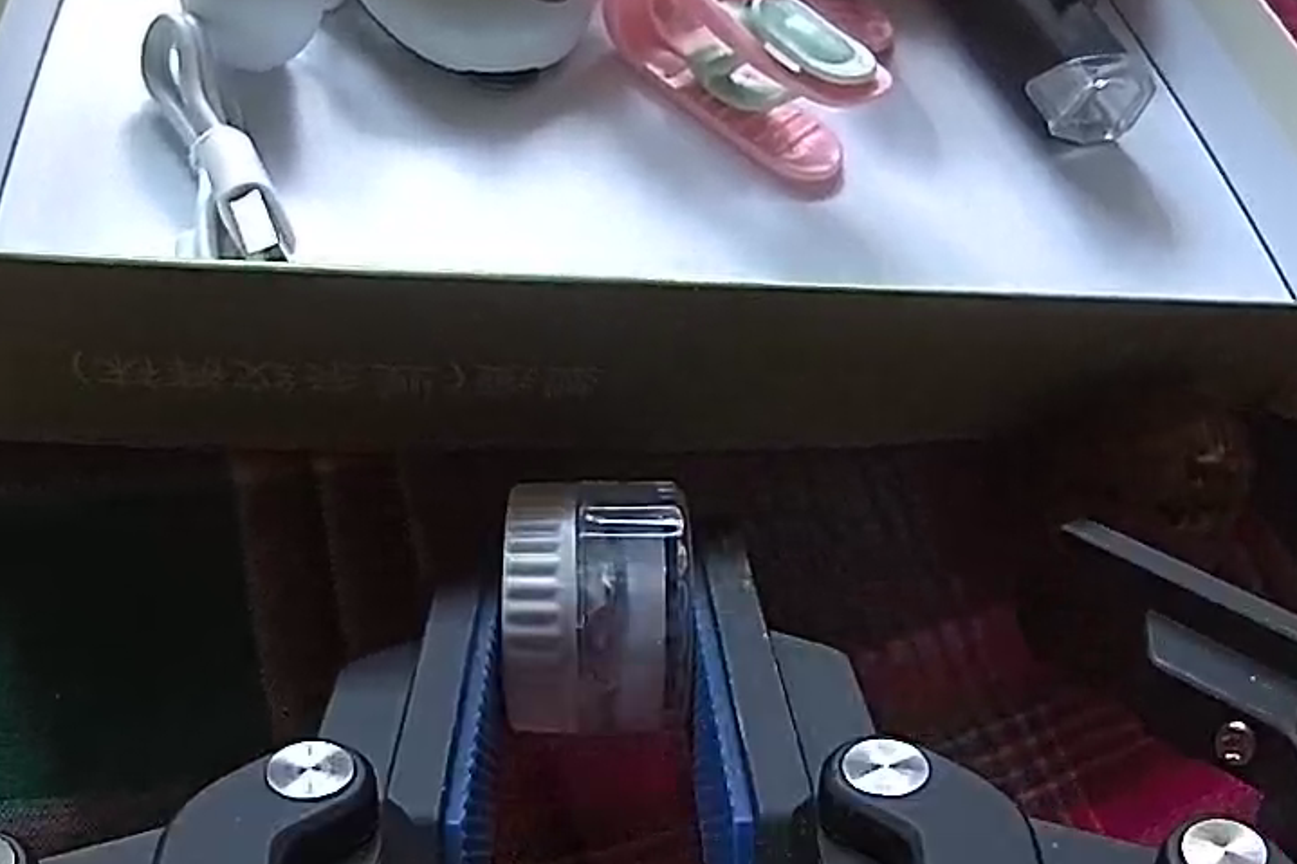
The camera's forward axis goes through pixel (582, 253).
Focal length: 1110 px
Report x, y, z in inches for the white round gadget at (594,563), relative to the camera, with axes x forward, y right, z down.
(4.1, 0.0, 1.1)
